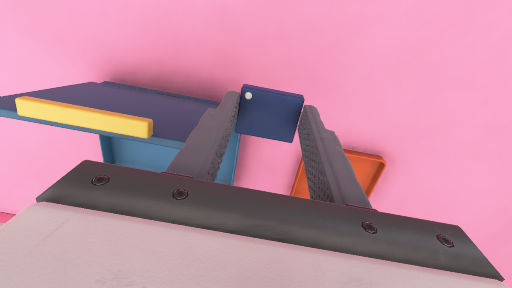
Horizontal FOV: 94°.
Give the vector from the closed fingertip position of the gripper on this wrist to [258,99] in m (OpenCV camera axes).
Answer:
(-0.010, -0.010, -0.003)

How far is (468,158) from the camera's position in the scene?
0.39 m

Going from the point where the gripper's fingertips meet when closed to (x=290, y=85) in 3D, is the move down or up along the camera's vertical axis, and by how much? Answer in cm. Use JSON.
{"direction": "up", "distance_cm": 5.7}

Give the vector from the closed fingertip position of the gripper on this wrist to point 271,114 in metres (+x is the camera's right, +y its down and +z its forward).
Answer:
(0.002, 0.002, 0.002)

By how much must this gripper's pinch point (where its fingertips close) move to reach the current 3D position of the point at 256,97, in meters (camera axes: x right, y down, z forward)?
(-0.011, -0.011, -0.004)

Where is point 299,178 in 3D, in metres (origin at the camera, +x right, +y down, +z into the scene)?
(0.076, 0.061, 0.423)

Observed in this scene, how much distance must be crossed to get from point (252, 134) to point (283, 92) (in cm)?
4.6

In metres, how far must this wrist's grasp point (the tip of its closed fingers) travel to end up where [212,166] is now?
0.10

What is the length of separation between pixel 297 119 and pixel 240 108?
0.165 ft

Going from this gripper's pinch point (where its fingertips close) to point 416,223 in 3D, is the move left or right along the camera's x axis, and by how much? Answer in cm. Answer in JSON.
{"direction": "right", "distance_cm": 4.1}

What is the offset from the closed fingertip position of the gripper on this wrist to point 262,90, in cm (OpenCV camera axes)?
(-0.6, -1.6, -0.6)

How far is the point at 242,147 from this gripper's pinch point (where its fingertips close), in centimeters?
20.5

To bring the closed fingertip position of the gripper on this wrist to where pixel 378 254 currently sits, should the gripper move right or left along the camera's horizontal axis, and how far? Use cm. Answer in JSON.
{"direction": "right", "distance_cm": 2.2}

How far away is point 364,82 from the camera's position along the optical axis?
0.34m

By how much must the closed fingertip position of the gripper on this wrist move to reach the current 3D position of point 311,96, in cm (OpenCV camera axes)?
(7.0, -4.2, 14.9)

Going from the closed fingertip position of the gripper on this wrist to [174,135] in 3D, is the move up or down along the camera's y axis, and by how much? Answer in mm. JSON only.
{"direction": "down", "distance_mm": 21}

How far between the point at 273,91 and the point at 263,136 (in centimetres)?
4.2

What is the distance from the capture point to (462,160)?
0.39 metres

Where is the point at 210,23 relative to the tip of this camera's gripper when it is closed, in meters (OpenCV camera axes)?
(-0.071, -0.130, 0.111)

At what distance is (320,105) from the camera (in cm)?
36.0
